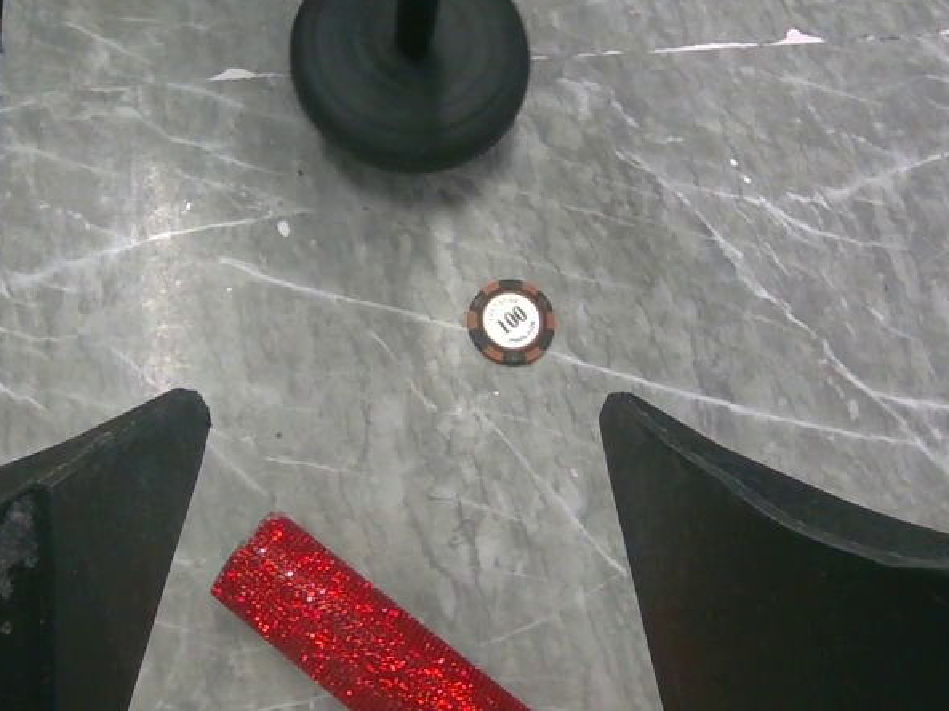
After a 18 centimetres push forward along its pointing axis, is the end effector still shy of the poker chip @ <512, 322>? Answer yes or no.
no
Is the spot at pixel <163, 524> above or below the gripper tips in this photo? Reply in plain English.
The spot at pixel <163, 524> appears below the gripper tips in the photo.
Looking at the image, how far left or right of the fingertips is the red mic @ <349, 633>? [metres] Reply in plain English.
To line the gripper up with the red mic @ <349, 633>, it needs to move 0.021 metres left.
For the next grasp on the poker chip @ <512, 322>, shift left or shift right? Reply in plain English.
To line up with the poker chip @ <512, 322>, the gripper must shift right.
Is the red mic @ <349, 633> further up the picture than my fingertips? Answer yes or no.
No.
